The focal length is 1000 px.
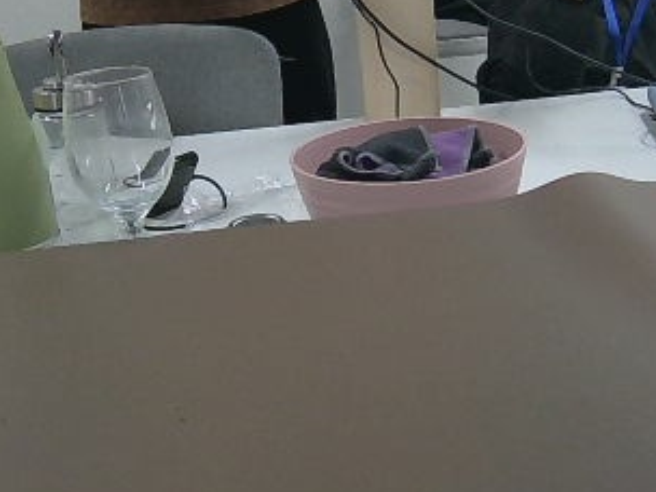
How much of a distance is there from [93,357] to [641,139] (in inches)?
31.48

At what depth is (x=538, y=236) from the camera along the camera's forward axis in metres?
0.597

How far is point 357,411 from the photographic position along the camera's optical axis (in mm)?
431

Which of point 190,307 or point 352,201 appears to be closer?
point 190,307

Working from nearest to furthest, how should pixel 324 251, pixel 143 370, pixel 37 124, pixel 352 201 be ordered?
1. pixel 143 370
2. pixel 324 251
3. pixel 352 201
4. pixel 37 124

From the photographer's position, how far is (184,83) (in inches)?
53.73

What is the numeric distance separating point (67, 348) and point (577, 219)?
0.311 meters

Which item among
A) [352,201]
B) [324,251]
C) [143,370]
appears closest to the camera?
[143,370]

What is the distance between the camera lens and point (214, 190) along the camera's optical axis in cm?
106.9

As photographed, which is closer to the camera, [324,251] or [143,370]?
[143,370]

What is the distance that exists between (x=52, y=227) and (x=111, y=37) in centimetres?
68.7

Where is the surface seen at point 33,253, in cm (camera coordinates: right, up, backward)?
(-18.9, -0.5, -65.6)

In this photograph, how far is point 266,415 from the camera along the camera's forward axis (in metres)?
0.435

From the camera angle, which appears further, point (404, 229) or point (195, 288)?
point (404, 229)

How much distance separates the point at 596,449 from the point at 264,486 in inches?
5.07

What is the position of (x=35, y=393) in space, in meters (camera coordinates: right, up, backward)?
(-0.136, -0.069, -0.476)

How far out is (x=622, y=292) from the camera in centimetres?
51.2

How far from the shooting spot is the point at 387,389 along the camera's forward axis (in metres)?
0.446

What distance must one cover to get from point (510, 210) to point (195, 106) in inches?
31.78

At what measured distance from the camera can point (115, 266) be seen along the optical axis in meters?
0.621

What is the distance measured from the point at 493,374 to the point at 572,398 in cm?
4.0

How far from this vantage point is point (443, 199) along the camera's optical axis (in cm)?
73.9

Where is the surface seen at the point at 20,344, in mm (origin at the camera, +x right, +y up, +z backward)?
(-159, -51, -528)
